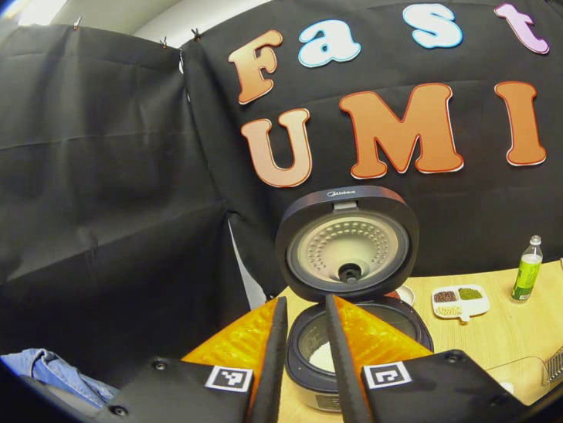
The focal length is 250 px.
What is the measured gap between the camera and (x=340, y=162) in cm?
79.5

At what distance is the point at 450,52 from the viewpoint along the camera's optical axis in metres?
0.47

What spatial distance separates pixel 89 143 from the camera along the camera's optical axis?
624mm

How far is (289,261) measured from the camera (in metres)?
0.42

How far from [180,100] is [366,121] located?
926 millimetres

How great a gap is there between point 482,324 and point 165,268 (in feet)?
3.44

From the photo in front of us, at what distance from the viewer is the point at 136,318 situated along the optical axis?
71.5 cm

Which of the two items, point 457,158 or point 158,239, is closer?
point 457,158

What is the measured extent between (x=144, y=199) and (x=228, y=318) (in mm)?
868

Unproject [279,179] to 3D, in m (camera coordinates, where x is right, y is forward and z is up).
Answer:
(-0.010, 0.969, 0.142)

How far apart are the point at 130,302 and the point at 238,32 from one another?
1.39 m

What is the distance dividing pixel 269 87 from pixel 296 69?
5.65 inches

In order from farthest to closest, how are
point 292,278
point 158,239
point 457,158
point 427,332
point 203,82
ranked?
1. point 203,82
2. point 158,239
3. point 457,158
4. point 292,278
5. point 427,332

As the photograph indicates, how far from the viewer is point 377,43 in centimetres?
58.6

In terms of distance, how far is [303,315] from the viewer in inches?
18.44

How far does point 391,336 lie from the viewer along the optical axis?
9.4 centimetres

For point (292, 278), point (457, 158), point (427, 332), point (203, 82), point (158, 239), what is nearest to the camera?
point (427, 332)

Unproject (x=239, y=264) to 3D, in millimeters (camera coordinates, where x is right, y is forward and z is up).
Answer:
(-236, 1322, -331)

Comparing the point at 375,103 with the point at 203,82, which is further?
the point at 203,82

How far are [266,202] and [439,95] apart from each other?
2.831 ft

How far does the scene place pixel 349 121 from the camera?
28.73 inches

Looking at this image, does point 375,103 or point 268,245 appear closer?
point 375,103

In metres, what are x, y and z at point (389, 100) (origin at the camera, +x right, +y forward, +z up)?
(0.330, 0.633, 0.381)
